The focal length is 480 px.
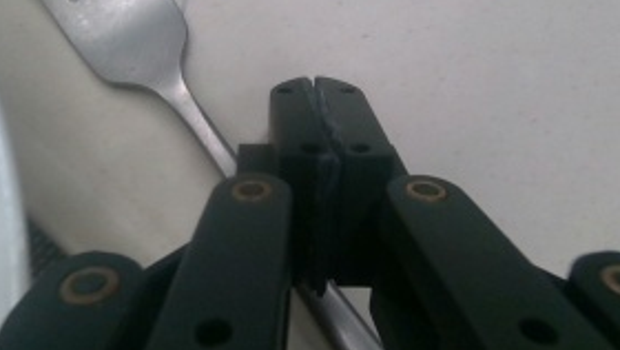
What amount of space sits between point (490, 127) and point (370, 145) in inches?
1.96

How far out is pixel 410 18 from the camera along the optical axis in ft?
0.39

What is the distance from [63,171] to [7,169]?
33mm

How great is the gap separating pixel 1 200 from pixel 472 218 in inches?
2.79

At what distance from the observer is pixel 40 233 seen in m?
0.10

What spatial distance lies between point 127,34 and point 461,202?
7.8 cm

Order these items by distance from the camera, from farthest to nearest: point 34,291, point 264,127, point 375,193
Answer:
point 264,127 > point 375,193 > point 34,291

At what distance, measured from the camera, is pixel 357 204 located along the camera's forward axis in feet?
0.28

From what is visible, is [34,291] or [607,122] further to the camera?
[607,122]

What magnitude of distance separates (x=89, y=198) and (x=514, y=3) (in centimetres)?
11.2

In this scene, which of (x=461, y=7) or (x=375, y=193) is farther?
(x=461, y=7)

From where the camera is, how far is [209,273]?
0.06 m

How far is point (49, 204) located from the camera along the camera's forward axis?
0.10 m

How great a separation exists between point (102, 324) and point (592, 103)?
4.89 inches

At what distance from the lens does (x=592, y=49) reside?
0.414ft

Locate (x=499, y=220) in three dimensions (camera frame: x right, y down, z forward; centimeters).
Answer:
(4.6, 1.1, 12.0)

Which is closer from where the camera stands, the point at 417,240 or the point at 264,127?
the point at 417,240

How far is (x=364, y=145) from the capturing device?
8.4 cm

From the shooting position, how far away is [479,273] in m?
0.06

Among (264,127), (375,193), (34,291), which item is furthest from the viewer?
(264,127)

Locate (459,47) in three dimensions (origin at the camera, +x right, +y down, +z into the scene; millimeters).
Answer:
(36, -31, 120)

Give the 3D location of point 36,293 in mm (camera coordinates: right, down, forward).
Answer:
(-35, 15, 60)

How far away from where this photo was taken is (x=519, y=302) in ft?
0.19
